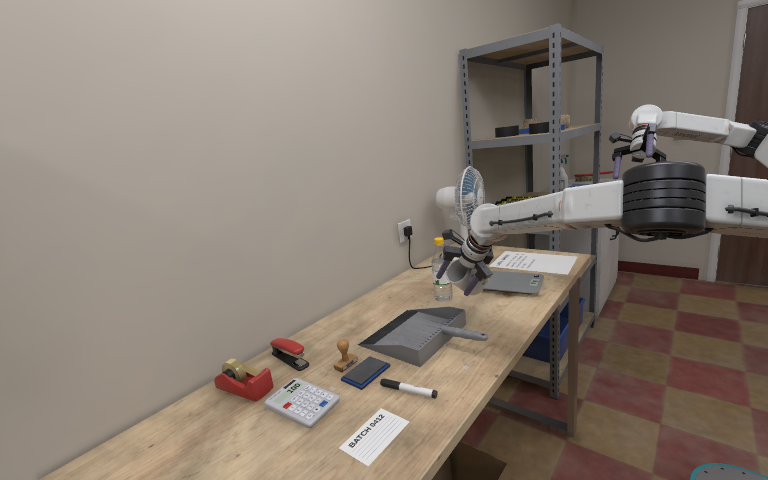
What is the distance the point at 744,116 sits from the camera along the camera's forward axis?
8.879 feet

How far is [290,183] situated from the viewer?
1136 mm

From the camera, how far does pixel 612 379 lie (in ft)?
6.869

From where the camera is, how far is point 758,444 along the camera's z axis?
160.2 centimetres

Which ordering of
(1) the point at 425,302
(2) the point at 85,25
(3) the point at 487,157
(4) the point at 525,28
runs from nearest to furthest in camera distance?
(2) the point at 85,25 < (1) the point at 425,302 < (3) the point at 487,157 < (4) the point at 525,28

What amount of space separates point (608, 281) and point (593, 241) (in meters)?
0.650

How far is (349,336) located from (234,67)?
2.633ft

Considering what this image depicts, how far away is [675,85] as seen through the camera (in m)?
2.894

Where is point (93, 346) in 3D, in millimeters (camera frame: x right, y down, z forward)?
(-609, 223, 789)

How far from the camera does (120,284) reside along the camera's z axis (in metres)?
0.818

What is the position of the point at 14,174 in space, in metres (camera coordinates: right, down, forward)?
(-0.666, -0.118, 0.678)

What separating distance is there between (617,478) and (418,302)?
3.757ft

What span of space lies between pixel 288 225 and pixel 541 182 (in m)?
2.376

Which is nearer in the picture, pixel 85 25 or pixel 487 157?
pixel 85 25

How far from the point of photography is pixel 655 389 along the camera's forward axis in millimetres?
1982

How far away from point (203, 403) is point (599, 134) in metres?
2.446

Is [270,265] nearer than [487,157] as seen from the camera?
Yes

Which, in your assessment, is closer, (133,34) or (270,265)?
(133,34)

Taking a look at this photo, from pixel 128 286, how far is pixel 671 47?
3745mm

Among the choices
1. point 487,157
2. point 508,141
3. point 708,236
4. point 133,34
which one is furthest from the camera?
point 708,236

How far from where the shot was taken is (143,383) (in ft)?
2.849

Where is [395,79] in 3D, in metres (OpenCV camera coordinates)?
(0.045, -0.630, 1.475)

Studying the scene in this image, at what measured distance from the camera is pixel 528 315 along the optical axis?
1120 millimetres
